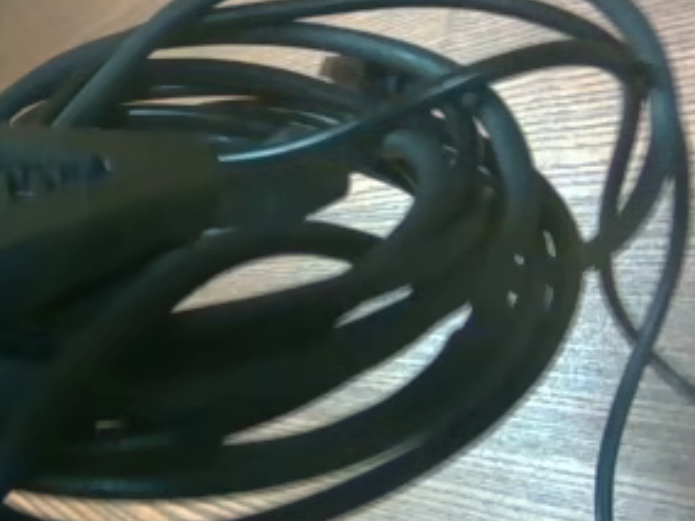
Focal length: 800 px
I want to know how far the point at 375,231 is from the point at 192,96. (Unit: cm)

18.3 cm

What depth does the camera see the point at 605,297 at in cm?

23.5 cm

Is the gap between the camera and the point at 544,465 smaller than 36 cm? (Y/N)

Y

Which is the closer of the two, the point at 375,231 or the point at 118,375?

the point at 118,375

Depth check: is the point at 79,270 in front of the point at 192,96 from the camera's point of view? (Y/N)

Y

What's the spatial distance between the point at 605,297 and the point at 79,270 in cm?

17.9 cm

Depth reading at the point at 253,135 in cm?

11.7 cm

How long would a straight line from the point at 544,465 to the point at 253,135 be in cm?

15.8 cm

